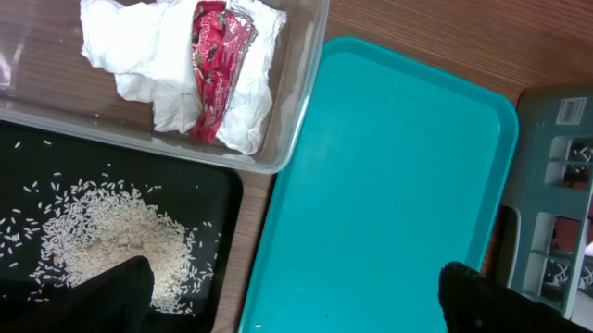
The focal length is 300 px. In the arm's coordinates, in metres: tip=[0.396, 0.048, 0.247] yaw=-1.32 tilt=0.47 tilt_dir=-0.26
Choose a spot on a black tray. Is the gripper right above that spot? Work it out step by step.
Black tray: at (79, 157)
Spot straight below the gripper: (242, 186)
Offset right in the image ≈ -0.161 m
Offset up in the image ≈ 0.032 m
Image right, in the arm's axes = (cos(yaw), sin(yaw)) = (cos(-1.32), sin(-1.32)) = (0.248, -0.969)
Image up, in the arm's axes = (-sin(yaw), cos(yaw)) = (0.969, 0.248)
Move = offset right · image right + offset up · image up = -0.161 · (0.248, -0.969) + 0.032 · (0.969, 0.248) = (-0.009, 0.164) m
Target = tip + move = (0.396, 0.048) + (-0.009, 0.164) = (0.387, 0.212) m
Distance to move = √((-0.009)² + 0.164²) = 0.164 m
Lined up (within 0.02 m)? 0.164 ≥ 0.02, so no
